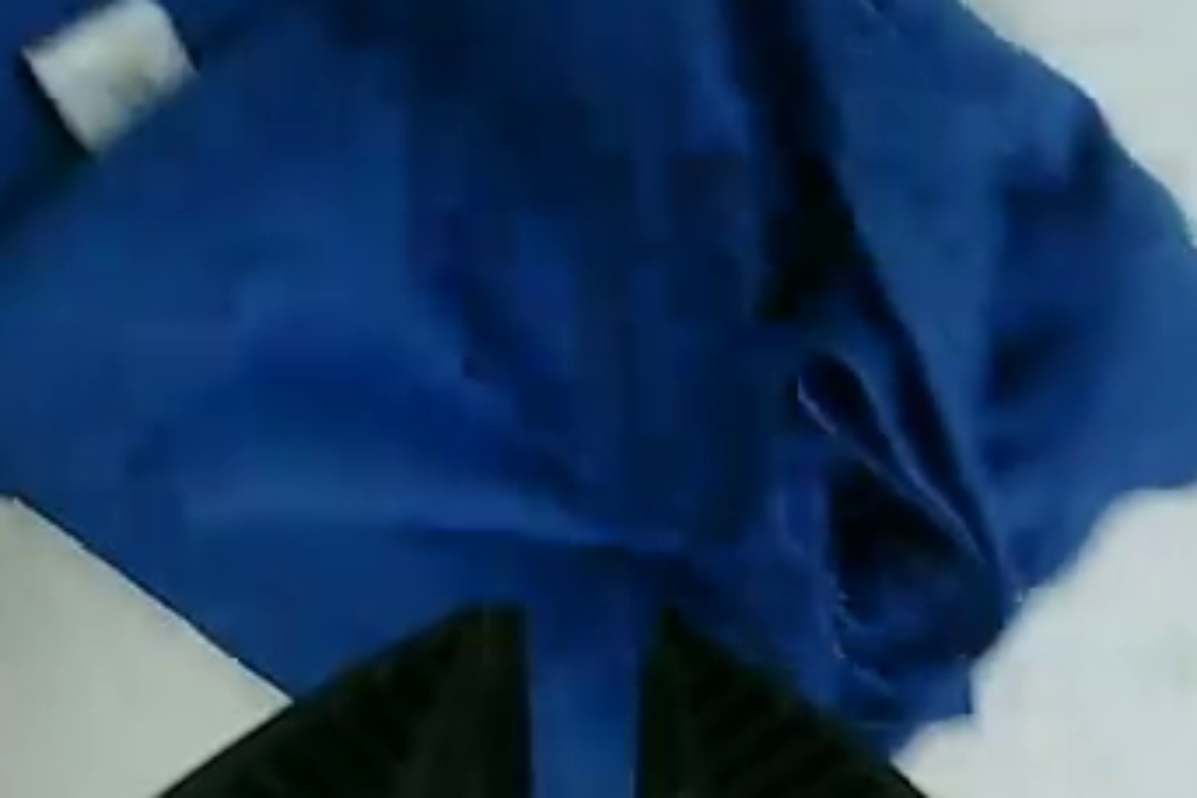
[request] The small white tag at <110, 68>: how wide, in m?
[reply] roughly 0.018m
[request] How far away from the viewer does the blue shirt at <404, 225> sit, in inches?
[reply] roughly 8.0in
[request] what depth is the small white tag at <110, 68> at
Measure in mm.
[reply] roughly 200mm
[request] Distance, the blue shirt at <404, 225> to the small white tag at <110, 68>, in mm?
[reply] roughly 41mm
